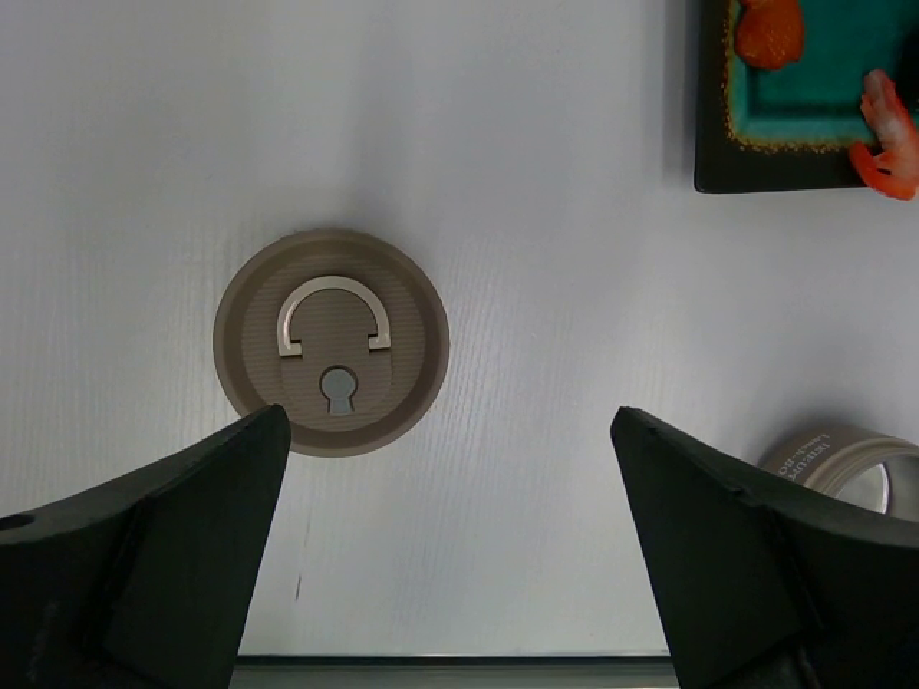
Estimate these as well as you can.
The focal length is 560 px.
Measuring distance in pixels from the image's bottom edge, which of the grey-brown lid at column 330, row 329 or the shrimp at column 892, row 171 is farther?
The shrimp.
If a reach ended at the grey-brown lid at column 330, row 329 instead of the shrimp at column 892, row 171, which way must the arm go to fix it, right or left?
Right.
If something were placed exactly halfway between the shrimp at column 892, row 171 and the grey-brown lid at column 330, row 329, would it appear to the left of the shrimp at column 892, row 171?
Yes.
